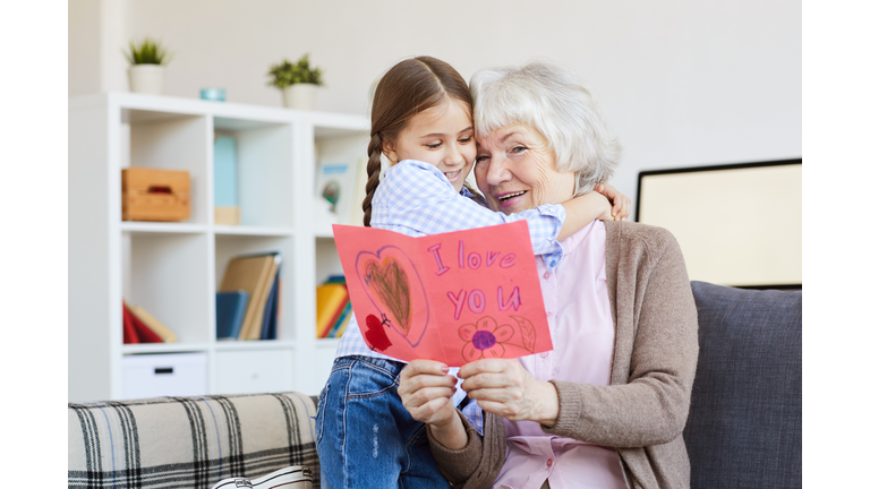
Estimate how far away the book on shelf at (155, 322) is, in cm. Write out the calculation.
Edges: (130, 305), (174, 342)
Actual size ≈ 21.8 cm
Size in the image = sqrt((174 - 130)^2 + (342 - 305)^2) = 57 px
Focal length ≈ 810 px
Distance from the camera = focal length * actual size / size in the image = 810 * 21.8 / 57 = 309.8 cm
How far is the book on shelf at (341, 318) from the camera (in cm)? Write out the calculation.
Edges: (351, 303), (329, 338)
Actual size ≈ 17.7 cm
Size in the image = sqrt((351 - 329)^2 + (338 - 303)^2) = 41 px
Distance from the camera = focal length * actual size / size in the image = 810 * 17.7 / 41 = 349.7 cm
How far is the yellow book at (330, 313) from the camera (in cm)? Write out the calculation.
Edges: (324, 283), (324, 337)
Actual size ≈ 23.2 cm
Size in the image = 337 - 283 = 54 px
Distance from the camera = focal length * actual size / size in the image = 810 * 23.2 / 54 = 348.0 cm
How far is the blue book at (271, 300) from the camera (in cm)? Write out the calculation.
Edges: (280, 267), (267, 339)
Actual size ≈ 29.7 cm
Size in the image = sqrt((280 - 267)^2 + (339 - 267)^2) = 73 px
Distance from the camera = focal length * actual size / size in the image = 810 * 29.7 / 73 = 329.5 cm
